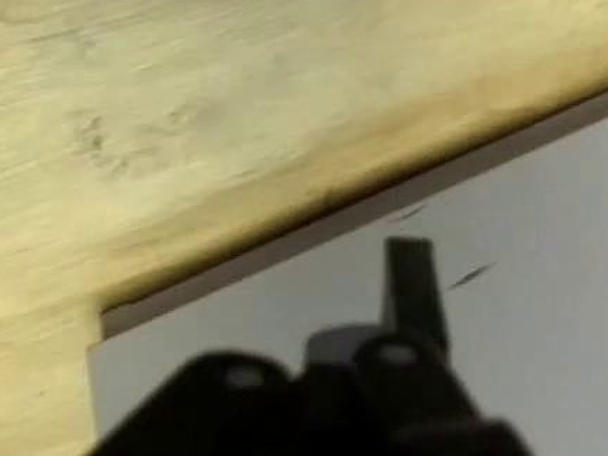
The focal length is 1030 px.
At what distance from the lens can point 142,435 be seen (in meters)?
0.108

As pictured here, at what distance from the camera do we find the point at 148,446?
10.7 centimetres

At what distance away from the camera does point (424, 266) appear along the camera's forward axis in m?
0.154

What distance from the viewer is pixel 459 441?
100 millimetres
